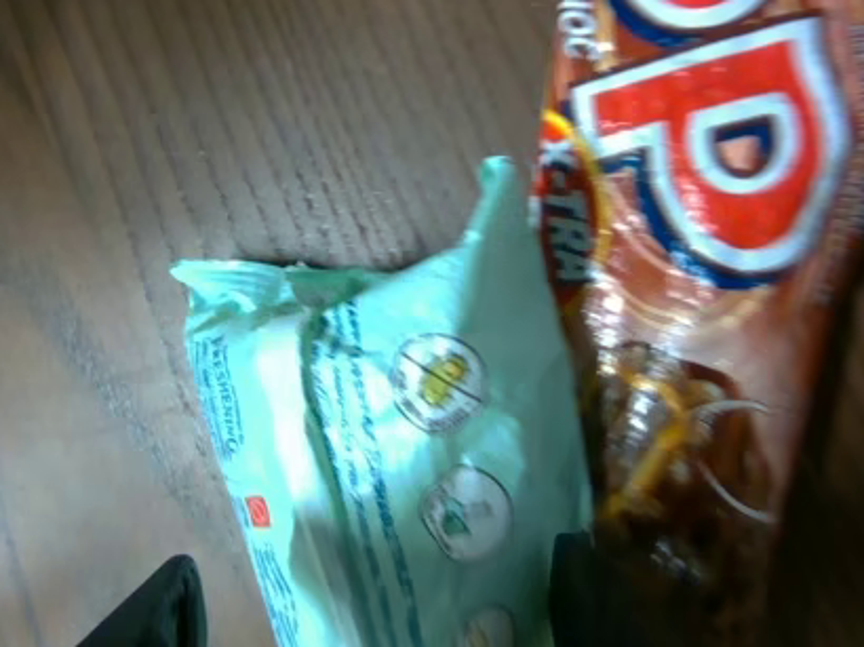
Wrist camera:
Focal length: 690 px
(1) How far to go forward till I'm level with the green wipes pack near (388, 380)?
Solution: 0.8 centimeters
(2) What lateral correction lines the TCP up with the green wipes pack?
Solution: right by 0.4 centimeters
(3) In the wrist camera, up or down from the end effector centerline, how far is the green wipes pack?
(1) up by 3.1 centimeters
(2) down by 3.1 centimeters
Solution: (1) up by 3.1 centimeters
